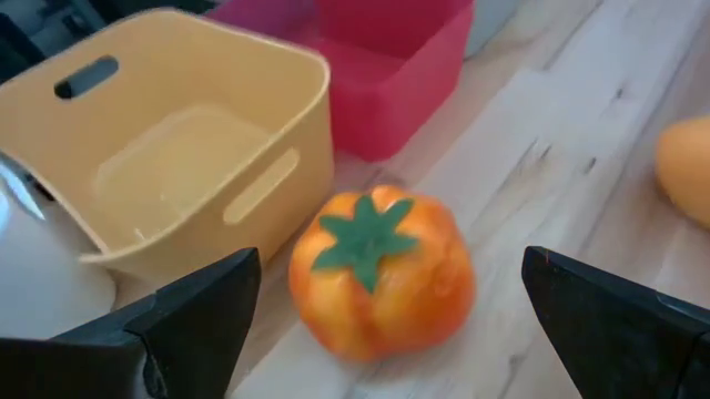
So how far is the orange basket at (166, 166) from point (282, 362) (centimetres)? A rough figure will do. Answer in a sentence.

The distance of the orange basket at (166, 166) from point (282, 362) is about 18 centimetres.

So how far is the orange pepper at (382, 272) from point (133, 251) (centimetres)? A rough figure will do. Answer in a sentence.

The distance of the orange pepper at (382, 272) from point (133, 251) is about 9 centimetres.

So how far is point (47, 203) from point (406, 267) (centimetres)? A rough figure will do. Answer in a sentence.

The distance of point (47, 203) from point (406, 267) is about 21 centimetres.

So how far is point (447, 145) from point (602, 124) (centimetres)? A rough figure will do. Answer in a sentence.

The distance of point (447, 145) from point (602, 124) is about 10 centimetres.

Judge whether the orange pepper at (382, 272) lies more than 6 centimetres away from the camera.

Yes.

What's the range from the camera to point (47, 203) (centimetres)? A rough figure will do. Answer in a sentence.

Point (47, 203) has a depth from the camera of 20 centimetres.

